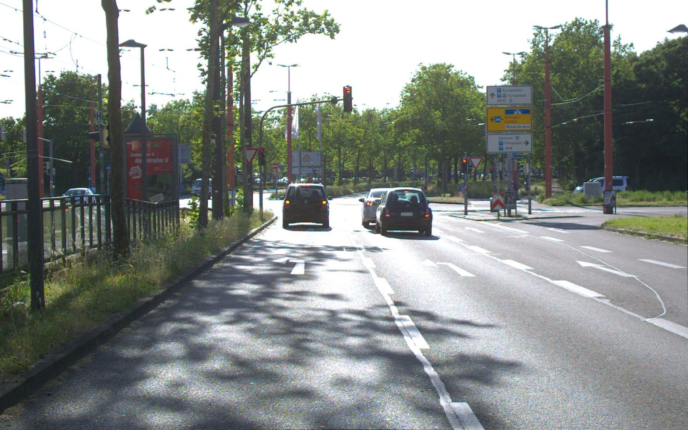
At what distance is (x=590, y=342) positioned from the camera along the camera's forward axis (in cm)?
1260

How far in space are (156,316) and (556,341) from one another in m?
4.57

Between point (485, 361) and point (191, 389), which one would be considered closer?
point (191, 389)

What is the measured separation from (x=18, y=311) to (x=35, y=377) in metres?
2.85

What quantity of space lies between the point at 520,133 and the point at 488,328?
152 ft

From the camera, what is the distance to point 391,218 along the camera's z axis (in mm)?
39597

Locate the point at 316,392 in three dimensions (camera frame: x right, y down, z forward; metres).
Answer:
(-0.19, 1.36, 9.19)

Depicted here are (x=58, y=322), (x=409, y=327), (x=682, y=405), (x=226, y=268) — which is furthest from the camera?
(x=226, y=268)

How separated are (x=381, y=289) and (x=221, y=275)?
10.6 ft

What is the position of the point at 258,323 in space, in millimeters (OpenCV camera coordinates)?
(-927, 1250, 13664)

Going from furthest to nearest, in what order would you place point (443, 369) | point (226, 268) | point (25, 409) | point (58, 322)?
point (226, 268), point (58, 322), point (443, 369), point (25, 409)

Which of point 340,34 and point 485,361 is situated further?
point 340,34

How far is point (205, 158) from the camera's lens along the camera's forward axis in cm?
3035

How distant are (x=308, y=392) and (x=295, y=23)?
39.9m

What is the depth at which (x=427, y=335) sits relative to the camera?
1289 centimetres

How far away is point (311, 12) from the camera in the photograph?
4837 cm

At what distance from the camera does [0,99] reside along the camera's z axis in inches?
2116

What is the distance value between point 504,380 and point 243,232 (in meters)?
20.8

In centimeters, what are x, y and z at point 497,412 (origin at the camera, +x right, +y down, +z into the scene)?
(109, 140, 856)

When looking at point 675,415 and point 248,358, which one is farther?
point 248,358

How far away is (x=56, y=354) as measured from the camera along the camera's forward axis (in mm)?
9926

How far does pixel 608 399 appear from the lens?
30.1 feet

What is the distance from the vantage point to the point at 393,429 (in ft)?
25.9
